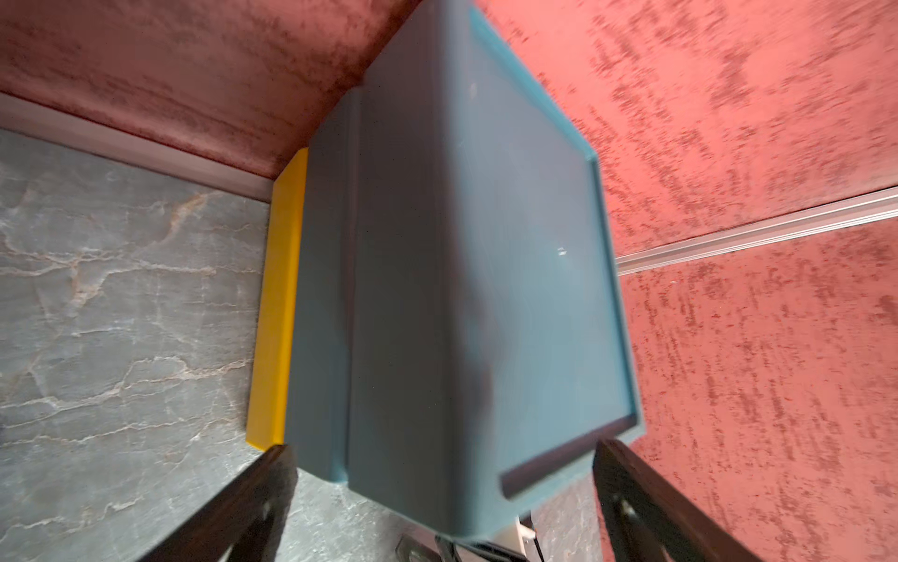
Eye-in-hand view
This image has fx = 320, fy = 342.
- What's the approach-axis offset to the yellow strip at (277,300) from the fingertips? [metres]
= 0.133
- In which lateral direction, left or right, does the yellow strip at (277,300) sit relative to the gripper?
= left
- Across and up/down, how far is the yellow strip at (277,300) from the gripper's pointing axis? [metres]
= left by 0.120 and down by 0.027
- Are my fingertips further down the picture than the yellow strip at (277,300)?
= yes
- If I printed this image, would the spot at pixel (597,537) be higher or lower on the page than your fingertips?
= lower
